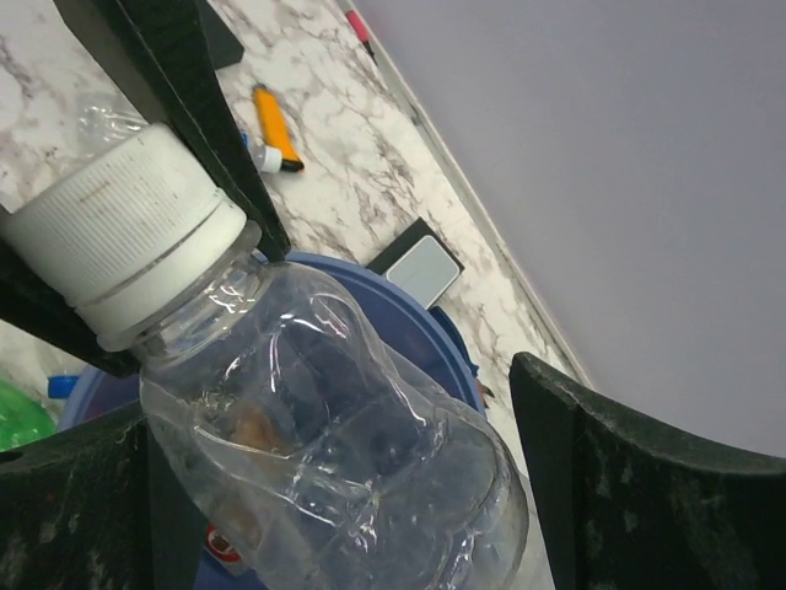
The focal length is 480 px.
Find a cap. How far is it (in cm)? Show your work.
Location: (118, 236)
Edges: (55, 289), (198, 163)
Apparent span = sqrt((198 - 55)^2 + (289 - 163)^2) = 191 px
True span: about 2.9 cm
Distance = focal length * true span / apparent span = 480 * 2.9 / 191 = 7.3 cm
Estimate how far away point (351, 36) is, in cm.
77.9
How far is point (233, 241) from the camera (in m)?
0.080
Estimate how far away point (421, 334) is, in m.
0.337
